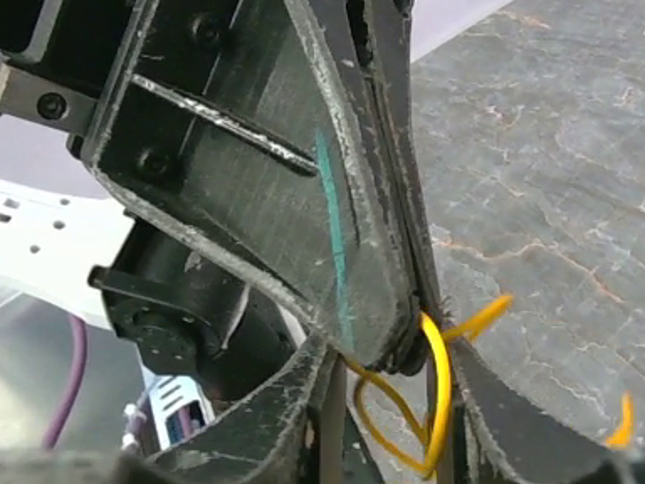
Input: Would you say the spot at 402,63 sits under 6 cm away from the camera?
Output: no
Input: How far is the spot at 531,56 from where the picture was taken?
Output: 57.7 cm
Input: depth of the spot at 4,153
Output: 66.0 cm
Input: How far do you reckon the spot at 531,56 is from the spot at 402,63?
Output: 49.4 cm
